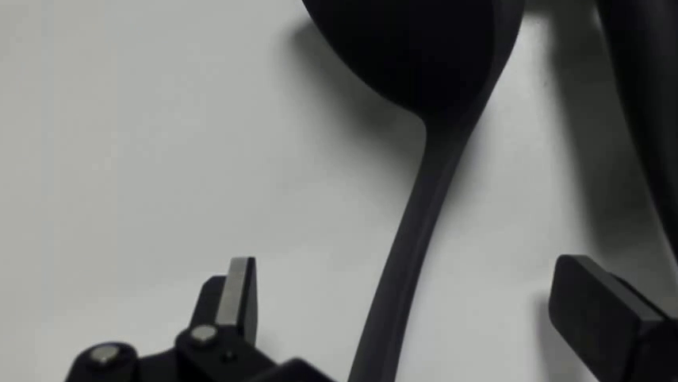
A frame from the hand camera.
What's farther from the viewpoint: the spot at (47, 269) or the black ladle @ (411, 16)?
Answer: The spot at (47, 269).
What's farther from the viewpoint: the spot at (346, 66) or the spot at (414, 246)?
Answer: The spot at (346, 66).
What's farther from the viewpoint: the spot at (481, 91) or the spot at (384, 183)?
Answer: The spot at (384, 183).
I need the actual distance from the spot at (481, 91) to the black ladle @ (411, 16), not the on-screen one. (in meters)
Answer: About 0.029 m.
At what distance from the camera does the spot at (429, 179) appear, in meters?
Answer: About 0.164 m.
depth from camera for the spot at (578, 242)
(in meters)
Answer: About 0.174 m.
